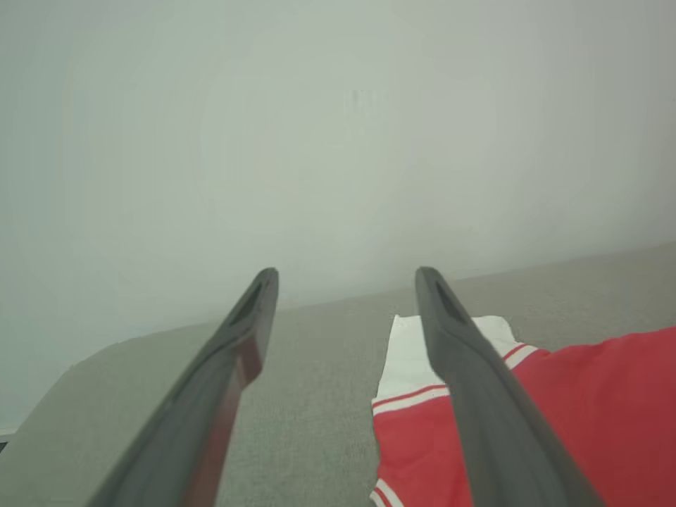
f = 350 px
the pale wall near (245, 140) range from camera	50.7 centimeters.
the red shirt near (633, 401) range from camera	24.8 centimeters.
the surface at (181, 63) range from camera	46.0 centimeters.
